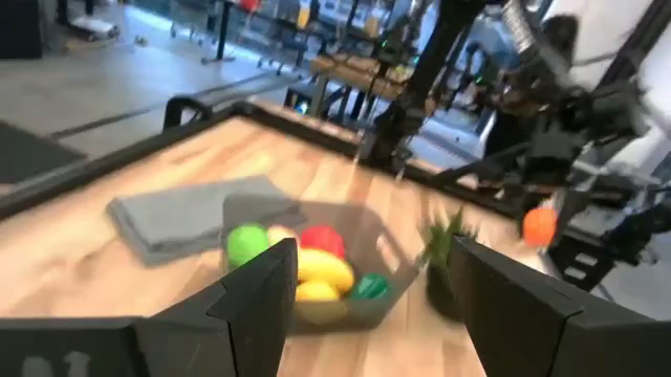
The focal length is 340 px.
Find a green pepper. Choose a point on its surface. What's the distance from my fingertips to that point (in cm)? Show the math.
Where the fingertips would meet: at (370, 251), depth ≈ 11.0 cm
Green pepper: at (371, 288), depth ≈ 36.8 cm
Ahead = object depth − fingertip depth = 36.8 − 11.0 = 25.8 cm
Right of the fingertips ≈ 2.5 cm
Down from the fingertips ≈ 8.6 cm
Total distance = √(ahead² + right² + down²) = √(25.8² + 2.5² + 8.6²) = 27.3 cm
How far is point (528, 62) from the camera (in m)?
0.512
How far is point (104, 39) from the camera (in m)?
3.618
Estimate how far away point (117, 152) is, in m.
0.501
